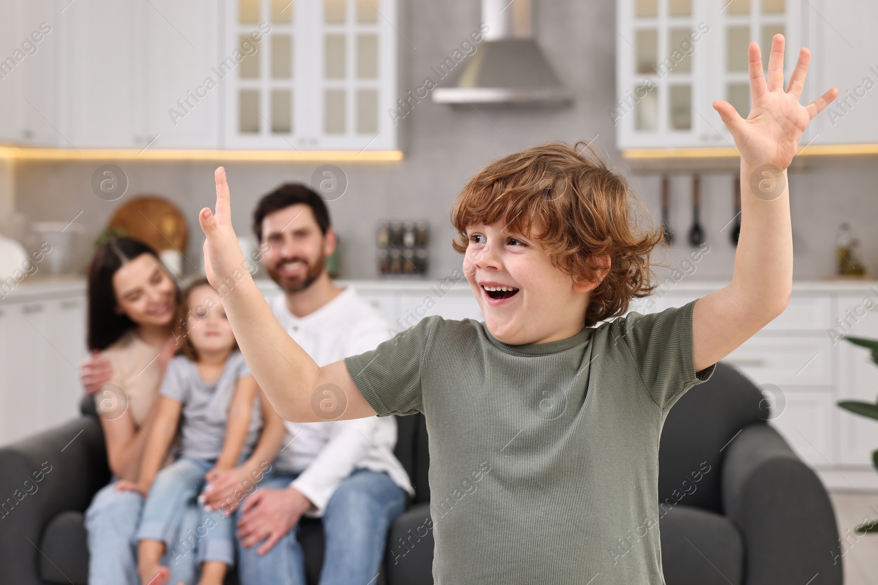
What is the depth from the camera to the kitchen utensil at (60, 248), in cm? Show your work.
Edge pixels: (29, 241), (84, 241)
True span across the view ≈ 27.1 cm
Span in the image = 84 − 29 = 55 px
Focal length ≈ 740 px
Distance = focal length × true span ÷ span in the image = 740 × 27.1 ÷ 55 = 364.6 cm
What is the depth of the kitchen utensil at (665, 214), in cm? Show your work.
Edge pixels: (663, 175), (669, 245)
True span across the view ≈ 34.6 cm
Span in the image = √((669 − 663)² + (245 − 175)²) = 70 px
Distance = focal length × true span ÷ span in the image = 740 × 34.6 ÷ 70 = 365.8 cm
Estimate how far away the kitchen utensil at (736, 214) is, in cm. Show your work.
Edge pixels: (739, 174), (734, 245)
True span across the view ≈ 34.5 cm
Span in the image = √((739 − 734)² + (245 − 174)²) = 71 px
Distance = focal length × true span ÷ span in the image = 740 × 34.5 ÷ 71 = 359.6 cm
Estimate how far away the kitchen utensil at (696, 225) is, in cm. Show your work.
Edge pixels: (696, 174), (696, 247)
True span across the view ≈ 35.7 cm
Span in the image = 247 − 174 = 73 px
Distance = focal length × true span ÷ span in the image = 740 × 35.7 ÷ 73 = 361.9 cm
